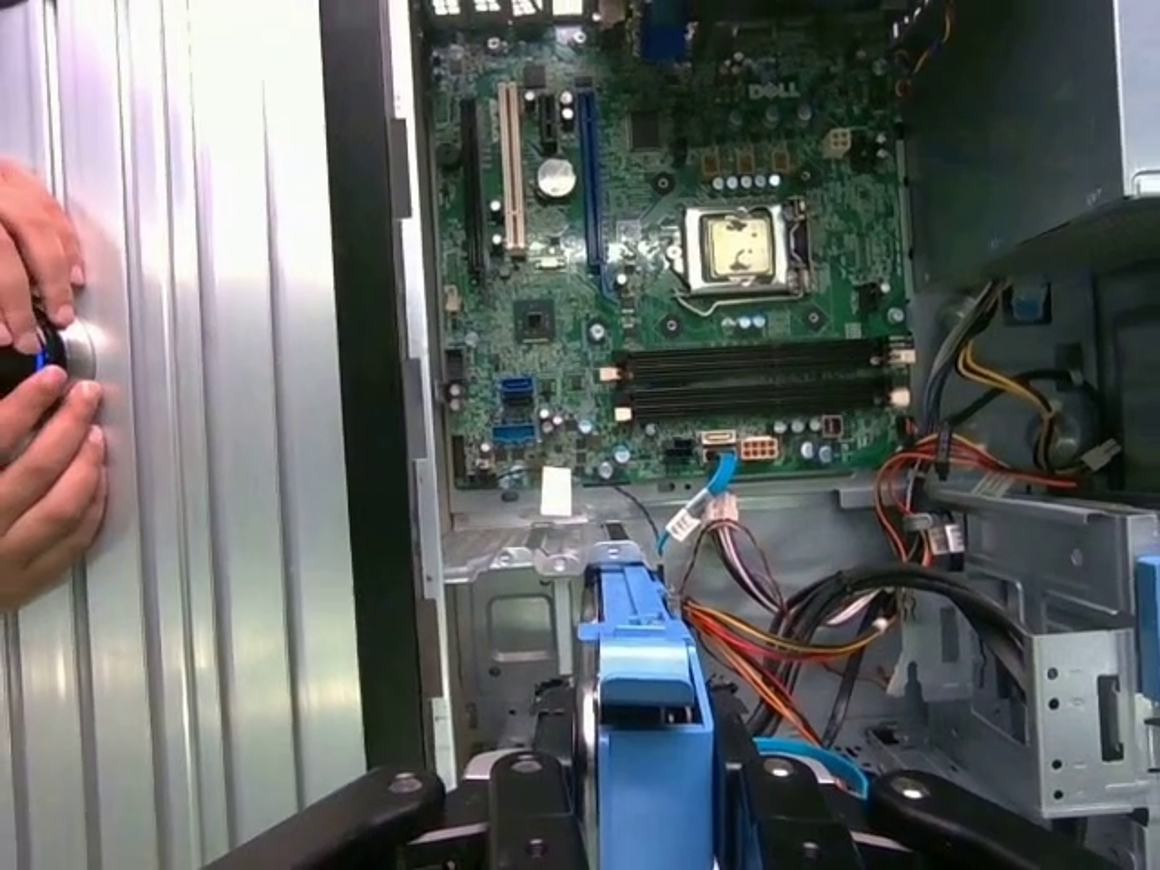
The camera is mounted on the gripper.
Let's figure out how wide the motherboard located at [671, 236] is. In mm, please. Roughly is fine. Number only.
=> 248
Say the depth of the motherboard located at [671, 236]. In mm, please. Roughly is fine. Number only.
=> 382
